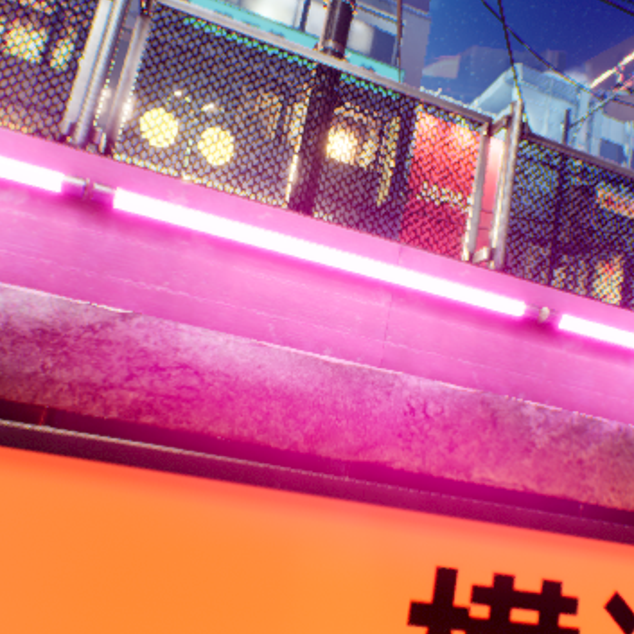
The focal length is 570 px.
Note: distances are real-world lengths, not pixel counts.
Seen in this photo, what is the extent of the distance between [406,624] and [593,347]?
1.94 meters

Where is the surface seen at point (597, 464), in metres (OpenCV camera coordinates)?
(1.30, 0.68, 2.61)

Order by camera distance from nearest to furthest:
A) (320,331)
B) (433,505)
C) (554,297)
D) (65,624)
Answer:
(65,624) < (433,505) < (320,331) < (554,297)

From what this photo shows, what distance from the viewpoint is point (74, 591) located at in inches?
79.8

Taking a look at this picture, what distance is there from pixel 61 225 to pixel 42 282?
0.90ft

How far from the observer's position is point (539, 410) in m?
2.57

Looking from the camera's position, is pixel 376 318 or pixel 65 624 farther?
pixel 376 318

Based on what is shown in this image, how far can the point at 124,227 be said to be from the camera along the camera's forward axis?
271 centimetres

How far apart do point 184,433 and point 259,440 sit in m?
0.32

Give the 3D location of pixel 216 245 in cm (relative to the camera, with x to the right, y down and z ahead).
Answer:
(-48, -35, 282)

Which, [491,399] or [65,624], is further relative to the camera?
[491,399]

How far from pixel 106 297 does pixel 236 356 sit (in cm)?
80

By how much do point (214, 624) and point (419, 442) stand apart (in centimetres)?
104

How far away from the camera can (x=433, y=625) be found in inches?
92.7

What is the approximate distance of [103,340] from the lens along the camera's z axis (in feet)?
6.95

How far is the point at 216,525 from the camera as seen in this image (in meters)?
2.18

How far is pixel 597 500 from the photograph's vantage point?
259cm

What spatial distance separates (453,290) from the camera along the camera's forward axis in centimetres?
289

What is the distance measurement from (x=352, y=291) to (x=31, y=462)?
1636 millimetres

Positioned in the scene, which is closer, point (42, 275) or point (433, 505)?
point (433, 505)

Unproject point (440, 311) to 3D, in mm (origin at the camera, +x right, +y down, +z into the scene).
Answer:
(678, -27, 3096)

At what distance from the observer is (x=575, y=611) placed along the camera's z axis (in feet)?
8.33

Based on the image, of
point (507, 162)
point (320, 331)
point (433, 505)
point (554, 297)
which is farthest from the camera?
point (507, 162)
